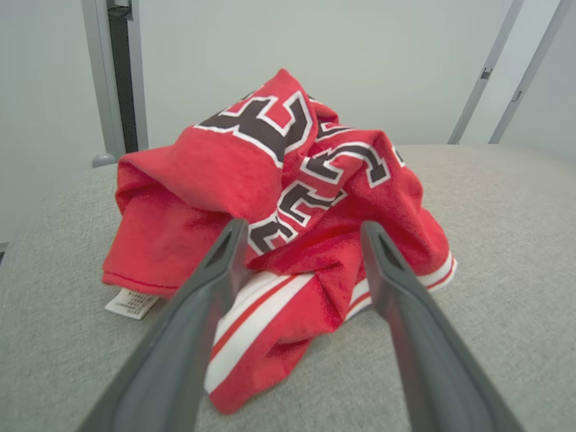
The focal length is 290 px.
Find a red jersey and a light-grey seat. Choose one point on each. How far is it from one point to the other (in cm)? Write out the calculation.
Red jersey: at (285, 179), depth ≈ 14.1 cm
Light-grey seat: at (554, 269), depth ≈ 25.5 cm
Gap across the image ≈ 24.2 cm
Depth gap = 25.5 - 14.1 = 11.4 cm
Straight-line distance = √(gap across the image² + depth gap²) = √(24.2² + 11.4²) = 26.8 cm
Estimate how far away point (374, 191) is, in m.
0.14
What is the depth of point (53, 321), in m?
0.17
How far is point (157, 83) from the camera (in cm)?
52.7
